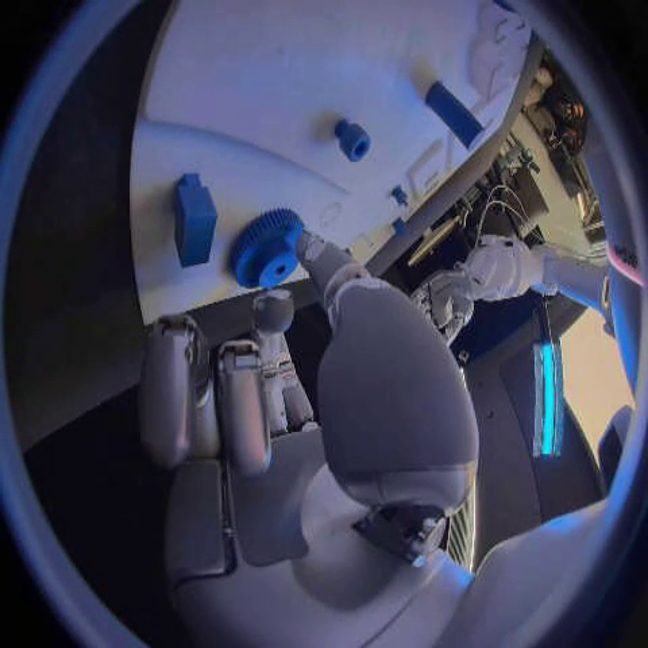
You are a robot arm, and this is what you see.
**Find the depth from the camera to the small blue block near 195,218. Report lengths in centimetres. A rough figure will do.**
5 cm

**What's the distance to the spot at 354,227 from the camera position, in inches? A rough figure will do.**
8 in

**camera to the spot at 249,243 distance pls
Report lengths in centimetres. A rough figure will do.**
10 cm

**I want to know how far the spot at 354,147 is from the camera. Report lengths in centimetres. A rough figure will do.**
6 cm

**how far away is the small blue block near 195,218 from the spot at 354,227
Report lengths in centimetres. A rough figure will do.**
19 cm

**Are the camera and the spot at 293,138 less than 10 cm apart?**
Yes

